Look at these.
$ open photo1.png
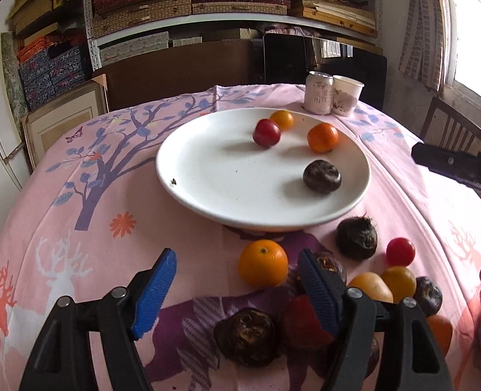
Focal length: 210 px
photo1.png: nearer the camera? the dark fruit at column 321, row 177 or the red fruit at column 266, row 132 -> dark fruit
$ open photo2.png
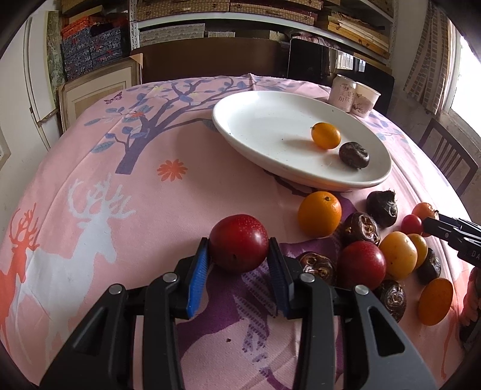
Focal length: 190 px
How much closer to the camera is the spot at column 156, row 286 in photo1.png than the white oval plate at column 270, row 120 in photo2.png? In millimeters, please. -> 185
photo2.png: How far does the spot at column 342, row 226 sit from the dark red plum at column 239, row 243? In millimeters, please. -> 110
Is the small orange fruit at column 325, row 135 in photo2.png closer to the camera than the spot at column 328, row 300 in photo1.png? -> No
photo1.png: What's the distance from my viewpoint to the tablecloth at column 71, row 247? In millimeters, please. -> 166
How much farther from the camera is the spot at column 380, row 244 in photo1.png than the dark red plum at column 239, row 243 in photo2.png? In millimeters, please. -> 68
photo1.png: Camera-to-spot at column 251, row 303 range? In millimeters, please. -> 140
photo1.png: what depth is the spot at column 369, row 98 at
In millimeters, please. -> 1130
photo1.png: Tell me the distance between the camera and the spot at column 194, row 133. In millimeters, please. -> 287
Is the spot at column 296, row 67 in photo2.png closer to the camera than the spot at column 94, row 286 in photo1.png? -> No
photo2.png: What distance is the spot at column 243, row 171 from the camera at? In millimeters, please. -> 190
